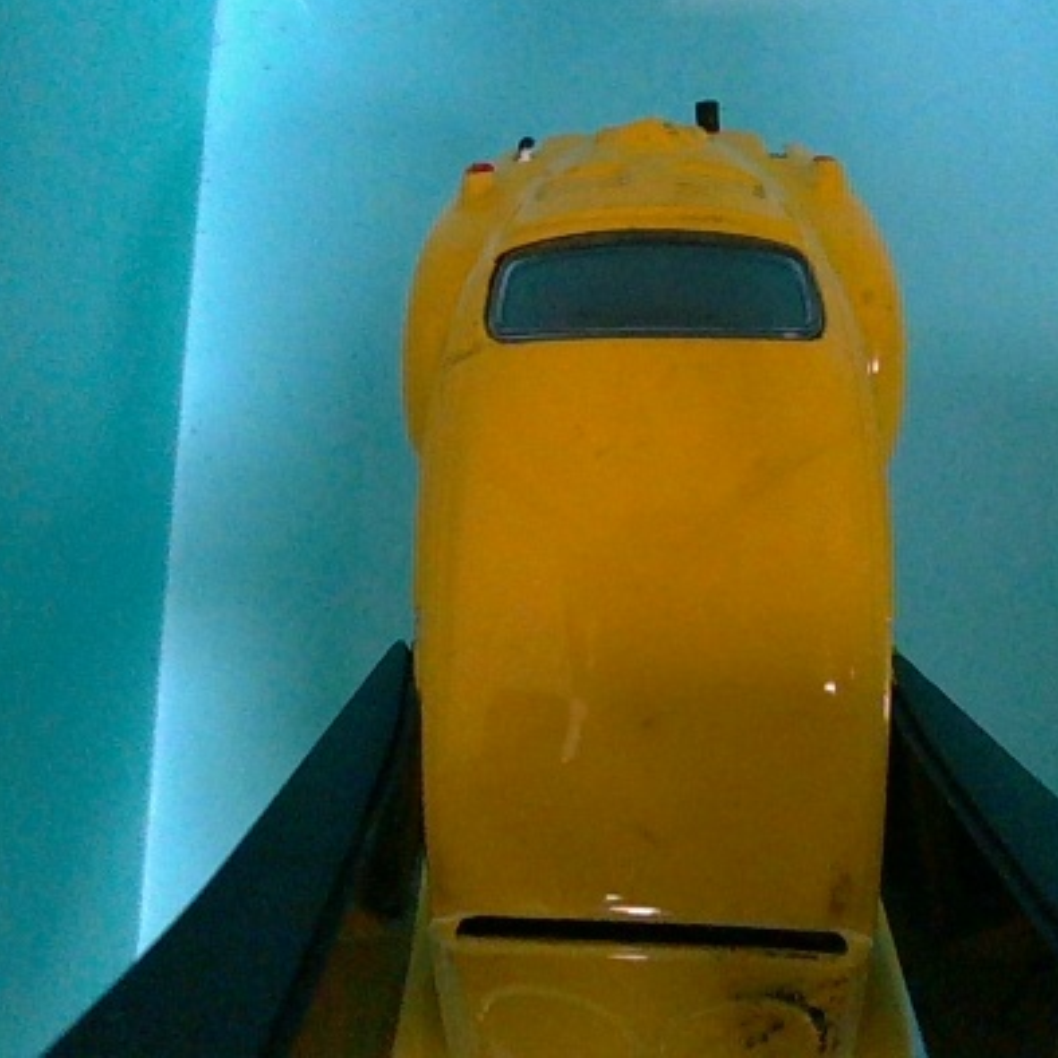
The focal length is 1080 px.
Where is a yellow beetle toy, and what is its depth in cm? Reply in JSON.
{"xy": [653, 575], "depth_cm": 7.7}
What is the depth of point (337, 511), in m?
0.154
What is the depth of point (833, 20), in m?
0.155
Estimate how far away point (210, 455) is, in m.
0.158
